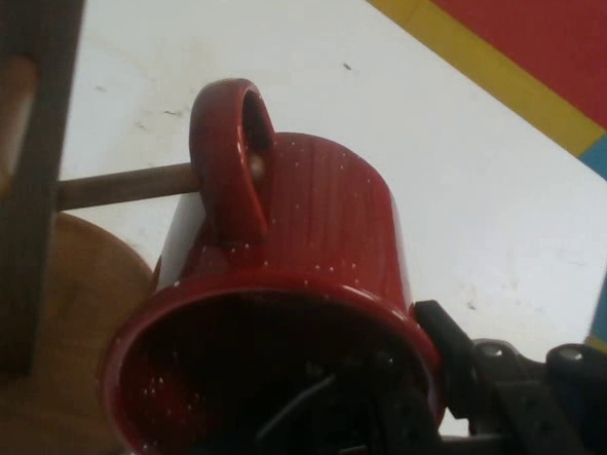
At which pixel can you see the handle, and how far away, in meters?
(231, 160), 0.138 meters

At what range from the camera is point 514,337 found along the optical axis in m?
0.421

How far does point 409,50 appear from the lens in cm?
55.3

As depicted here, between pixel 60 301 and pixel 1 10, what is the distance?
0.187 metres

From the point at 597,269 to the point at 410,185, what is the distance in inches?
6.59

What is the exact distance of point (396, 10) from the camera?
0.794 meters

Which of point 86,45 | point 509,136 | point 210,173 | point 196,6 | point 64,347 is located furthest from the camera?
point 509,136

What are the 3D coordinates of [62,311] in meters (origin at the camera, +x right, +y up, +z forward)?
(-0.112, -0.039, 0.291)

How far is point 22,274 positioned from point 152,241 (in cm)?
13.9

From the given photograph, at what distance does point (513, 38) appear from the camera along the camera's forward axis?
0.765 m

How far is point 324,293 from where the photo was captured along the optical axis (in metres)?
0.136

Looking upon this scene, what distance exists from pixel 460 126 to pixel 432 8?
321 mm

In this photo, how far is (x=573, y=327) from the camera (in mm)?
448

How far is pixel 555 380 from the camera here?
136mm

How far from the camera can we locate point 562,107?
78.9cm

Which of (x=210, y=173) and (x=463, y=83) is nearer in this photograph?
(x=210, y=173)

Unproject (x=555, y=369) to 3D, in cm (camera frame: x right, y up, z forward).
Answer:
(5.5, -3.1, 13.6)

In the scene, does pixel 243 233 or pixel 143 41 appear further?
pixel 143 41
